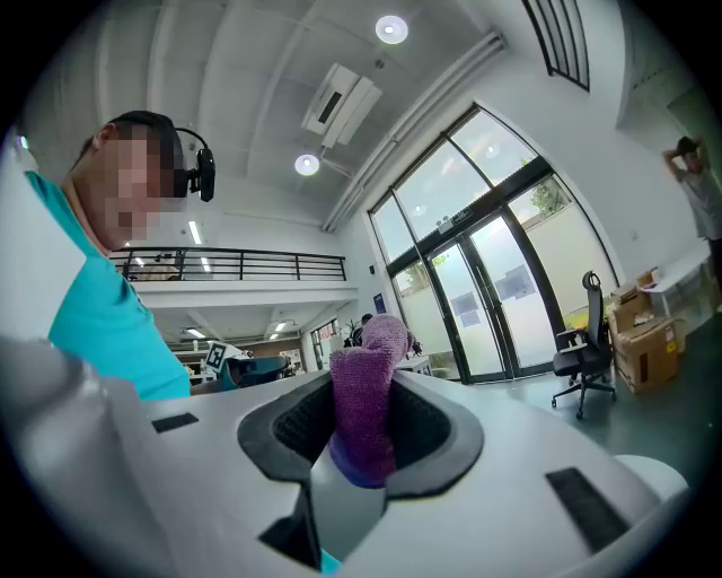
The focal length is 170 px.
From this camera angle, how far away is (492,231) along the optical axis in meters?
2.037

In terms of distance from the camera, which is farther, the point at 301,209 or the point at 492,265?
the point at 301,209

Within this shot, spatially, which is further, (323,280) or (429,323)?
(323,280)

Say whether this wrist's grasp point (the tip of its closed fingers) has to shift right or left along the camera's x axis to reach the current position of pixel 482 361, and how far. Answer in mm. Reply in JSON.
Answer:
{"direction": "right", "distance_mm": 1729}

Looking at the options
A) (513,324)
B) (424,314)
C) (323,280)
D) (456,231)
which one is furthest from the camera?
(323,280)

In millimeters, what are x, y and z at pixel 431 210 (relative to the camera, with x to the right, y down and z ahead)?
(1234, -1401, 2833)

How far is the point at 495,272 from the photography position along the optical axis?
2007 mm

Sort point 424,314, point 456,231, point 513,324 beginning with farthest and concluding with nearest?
point 424,314, point 456,231, point 513,324

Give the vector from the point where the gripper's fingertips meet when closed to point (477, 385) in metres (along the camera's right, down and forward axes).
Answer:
(1.618, 1.328, 1.847)

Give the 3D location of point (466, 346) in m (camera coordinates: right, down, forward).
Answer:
(1.559, 0.885, 2.290)

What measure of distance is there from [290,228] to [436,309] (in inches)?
154.03

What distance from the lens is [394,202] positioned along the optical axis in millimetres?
3565

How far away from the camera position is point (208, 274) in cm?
283.7

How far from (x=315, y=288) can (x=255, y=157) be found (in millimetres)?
3454

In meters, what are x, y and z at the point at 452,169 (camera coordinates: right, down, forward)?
(1.566, -2.064, 2.447)

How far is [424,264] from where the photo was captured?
2888 mm

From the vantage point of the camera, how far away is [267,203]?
389.2 cm

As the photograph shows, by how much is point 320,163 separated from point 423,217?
2.803m

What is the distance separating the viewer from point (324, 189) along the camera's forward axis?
4241 mm

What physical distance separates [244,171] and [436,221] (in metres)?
4.659

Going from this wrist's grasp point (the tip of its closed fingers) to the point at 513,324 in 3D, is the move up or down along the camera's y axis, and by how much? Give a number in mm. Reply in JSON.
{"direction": "down", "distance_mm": 432}

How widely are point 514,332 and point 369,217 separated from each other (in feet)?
12.456

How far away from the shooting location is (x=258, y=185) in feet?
12.597

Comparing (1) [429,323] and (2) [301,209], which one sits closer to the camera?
(1) [429,323]

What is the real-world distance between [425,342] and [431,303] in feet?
2.350

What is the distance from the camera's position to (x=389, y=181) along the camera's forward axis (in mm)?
3454

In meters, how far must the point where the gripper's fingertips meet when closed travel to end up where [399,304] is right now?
3.376
